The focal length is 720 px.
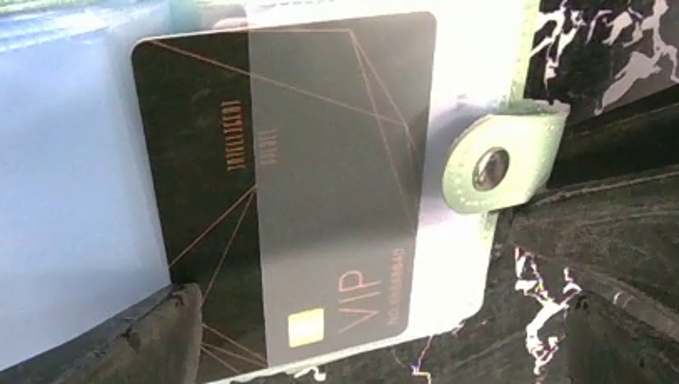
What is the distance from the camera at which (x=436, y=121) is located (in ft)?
0.502

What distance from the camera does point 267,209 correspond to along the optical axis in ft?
0.483

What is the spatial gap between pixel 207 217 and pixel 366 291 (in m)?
0.044

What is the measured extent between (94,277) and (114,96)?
37 mm

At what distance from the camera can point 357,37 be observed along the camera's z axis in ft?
0.449

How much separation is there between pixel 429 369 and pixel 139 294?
0.104 meters

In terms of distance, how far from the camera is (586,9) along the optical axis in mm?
165

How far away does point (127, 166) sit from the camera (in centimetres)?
13.3

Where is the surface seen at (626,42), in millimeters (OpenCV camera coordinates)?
(72, -37, 177)

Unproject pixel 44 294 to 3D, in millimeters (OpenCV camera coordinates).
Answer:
(-55, 19, 140)

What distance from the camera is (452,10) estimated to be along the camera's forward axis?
0.469 feet

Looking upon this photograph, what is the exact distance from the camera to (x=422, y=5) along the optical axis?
0.140m

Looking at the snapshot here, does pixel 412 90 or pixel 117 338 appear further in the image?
pixel 412 90

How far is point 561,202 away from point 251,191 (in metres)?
0.066

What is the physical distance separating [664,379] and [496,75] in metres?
0.080

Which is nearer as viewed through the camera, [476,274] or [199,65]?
[199,65]

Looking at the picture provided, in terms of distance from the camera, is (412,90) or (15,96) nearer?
(15,96)

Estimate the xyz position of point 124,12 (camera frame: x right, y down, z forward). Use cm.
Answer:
(-3.5, -2.9, 12.1)

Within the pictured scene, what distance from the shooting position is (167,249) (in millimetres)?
145

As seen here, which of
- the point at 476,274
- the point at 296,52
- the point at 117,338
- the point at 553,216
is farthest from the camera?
the point at 476,274

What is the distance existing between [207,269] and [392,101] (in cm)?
5.1

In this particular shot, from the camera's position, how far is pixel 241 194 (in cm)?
14.3

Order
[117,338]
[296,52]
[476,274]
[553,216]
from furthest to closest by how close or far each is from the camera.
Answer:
[476,274] → [553,216] → [296,52] → [117,338]
